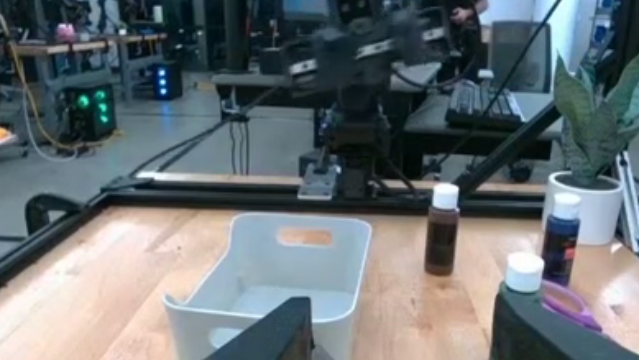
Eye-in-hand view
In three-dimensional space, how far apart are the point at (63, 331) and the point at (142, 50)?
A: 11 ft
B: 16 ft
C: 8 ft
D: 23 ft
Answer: B
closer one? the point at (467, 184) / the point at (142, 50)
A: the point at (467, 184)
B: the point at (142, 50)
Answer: A
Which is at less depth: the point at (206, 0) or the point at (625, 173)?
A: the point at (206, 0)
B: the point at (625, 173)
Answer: B
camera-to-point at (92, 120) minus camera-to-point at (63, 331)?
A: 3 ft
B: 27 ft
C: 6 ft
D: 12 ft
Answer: D
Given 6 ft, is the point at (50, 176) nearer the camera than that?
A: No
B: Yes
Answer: A
